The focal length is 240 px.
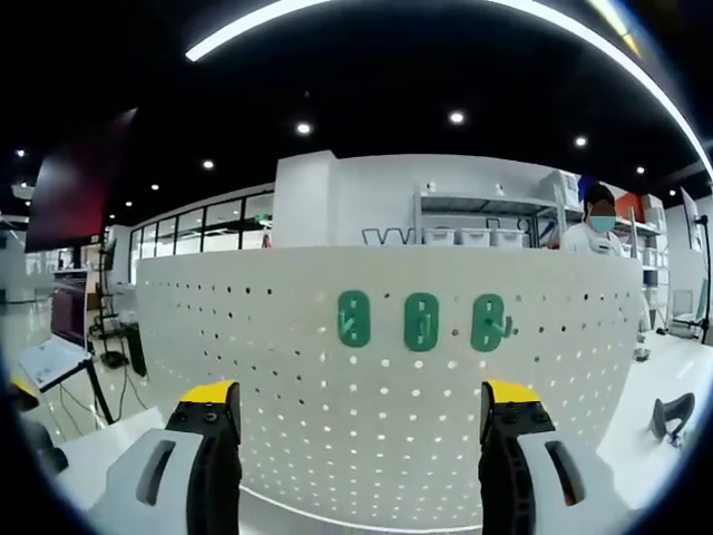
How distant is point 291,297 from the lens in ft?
0.63

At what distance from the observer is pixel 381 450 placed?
0.18 m

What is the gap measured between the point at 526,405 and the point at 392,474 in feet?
0.61

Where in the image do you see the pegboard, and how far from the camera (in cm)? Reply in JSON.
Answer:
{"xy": [379, 379], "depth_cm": 17.6}

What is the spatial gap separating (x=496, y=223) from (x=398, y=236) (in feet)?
3.84

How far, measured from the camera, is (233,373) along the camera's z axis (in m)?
0.21

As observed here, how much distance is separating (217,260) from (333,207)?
100.17 inches

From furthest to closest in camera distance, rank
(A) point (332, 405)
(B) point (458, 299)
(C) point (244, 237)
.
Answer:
(C) point (244, 237)
(A) point (332, 405)
(B) point (458, 299)

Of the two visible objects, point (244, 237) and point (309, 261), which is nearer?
point (309, 261)

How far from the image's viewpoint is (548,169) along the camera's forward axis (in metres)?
2.17

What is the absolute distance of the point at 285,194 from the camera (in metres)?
2.59

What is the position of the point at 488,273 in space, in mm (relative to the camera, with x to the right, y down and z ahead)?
(95, -2, 156)

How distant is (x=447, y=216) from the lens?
7.989 feet

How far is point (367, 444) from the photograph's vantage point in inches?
7.05

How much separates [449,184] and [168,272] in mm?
2782

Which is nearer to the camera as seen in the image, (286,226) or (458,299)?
(458,299)

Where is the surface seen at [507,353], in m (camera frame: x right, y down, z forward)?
(0.116, 0.061, 0.152)

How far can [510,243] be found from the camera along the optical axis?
1.76 metres
